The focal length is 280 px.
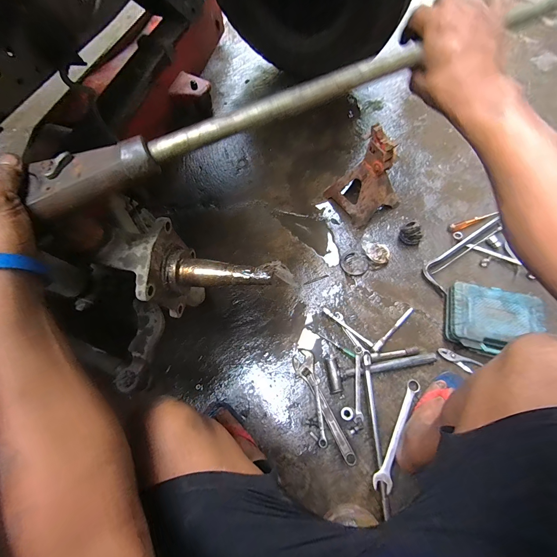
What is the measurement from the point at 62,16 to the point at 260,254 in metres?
0.652

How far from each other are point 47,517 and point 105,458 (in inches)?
1.82

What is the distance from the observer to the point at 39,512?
0.679 feet

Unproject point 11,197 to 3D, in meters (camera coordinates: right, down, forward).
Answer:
(-0.226, -0.068, 0.237)

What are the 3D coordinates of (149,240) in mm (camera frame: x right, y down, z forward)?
(-168, -49, 366)

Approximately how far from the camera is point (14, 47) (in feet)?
1.283

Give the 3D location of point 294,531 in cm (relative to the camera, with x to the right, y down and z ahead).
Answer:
(2.0, 32.1, 35.7)

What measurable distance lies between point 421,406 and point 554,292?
555 millimetres

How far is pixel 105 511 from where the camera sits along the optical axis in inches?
8.93

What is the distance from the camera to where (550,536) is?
319mm

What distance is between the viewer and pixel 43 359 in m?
0.239

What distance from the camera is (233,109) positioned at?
1.209m

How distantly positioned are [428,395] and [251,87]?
1348 mm

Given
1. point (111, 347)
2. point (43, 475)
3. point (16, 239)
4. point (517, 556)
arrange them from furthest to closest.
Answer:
point (111, 347), point (517, 556), point (16, 239), point (43, 475)

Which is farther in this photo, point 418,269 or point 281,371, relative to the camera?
point 418,269

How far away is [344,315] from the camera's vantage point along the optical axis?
2.759 ft

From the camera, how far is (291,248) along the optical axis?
0.924 meters

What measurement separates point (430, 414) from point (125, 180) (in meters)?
0.764

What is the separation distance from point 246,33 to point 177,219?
0.827 meters

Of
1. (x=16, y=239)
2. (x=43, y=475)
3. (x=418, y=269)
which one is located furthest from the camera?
(x=418, y=269)

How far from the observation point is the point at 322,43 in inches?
39.73

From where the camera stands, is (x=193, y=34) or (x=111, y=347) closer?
(x=111, y=347)
